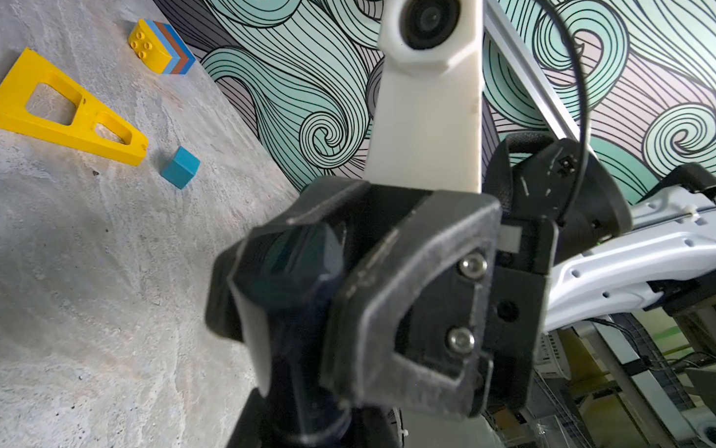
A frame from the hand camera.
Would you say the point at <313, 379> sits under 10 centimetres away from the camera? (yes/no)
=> yes
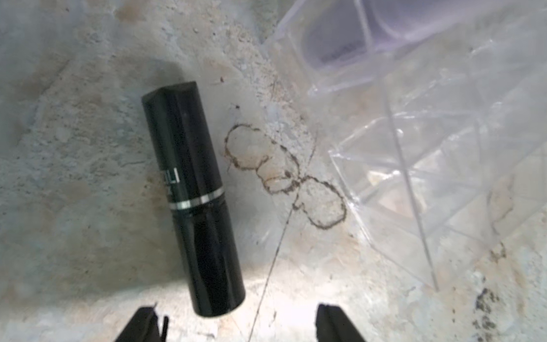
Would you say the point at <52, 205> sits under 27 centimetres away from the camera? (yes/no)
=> yes
